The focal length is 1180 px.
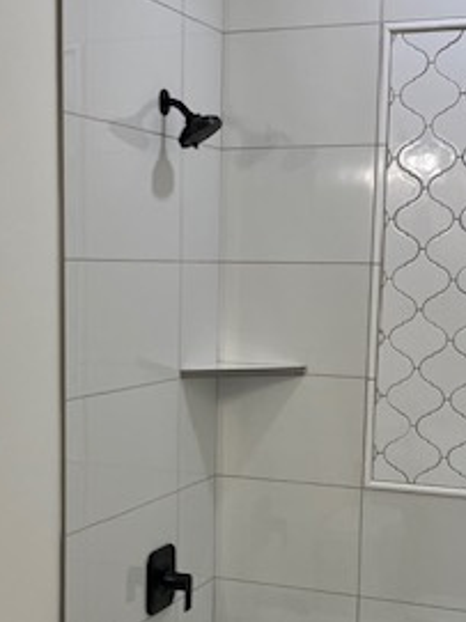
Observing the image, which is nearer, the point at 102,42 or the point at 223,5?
the point at 102,42

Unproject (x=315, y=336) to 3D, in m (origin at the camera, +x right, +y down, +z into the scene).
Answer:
(0.21, 0.07, 3.05)

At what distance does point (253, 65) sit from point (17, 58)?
1016mm

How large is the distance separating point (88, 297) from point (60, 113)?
37 centimetres

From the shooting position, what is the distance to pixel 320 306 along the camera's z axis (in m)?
3.05

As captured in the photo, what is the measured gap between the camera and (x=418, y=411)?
295cm

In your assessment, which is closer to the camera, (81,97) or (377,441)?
(81,97)

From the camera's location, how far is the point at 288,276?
3079 mm

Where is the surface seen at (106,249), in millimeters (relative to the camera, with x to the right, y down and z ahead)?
(-268, -129, 2523)

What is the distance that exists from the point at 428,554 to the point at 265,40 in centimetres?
137

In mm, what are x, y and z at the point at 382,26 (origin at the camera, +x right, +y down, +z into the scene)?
(360, -683, 2978)

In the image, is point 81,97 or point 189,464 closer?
point 81,97

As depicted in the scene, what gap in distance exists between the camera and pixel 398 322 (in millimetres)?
2972

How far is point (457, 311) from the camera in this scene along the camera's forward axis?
2.92 metres

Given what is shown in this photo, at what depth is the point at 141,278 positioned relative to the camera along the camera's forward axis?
2681 mm

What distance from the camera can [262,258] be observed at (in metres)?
3.10

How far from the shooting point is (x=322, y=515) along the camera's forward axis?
3.05m

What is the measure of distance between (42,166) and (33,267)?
7.7 inches

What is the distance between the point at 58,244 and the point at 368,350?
98 cm

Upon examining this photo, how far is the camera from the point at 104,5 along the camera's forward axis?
2.52 m

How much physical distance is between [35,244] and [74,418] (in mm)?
374
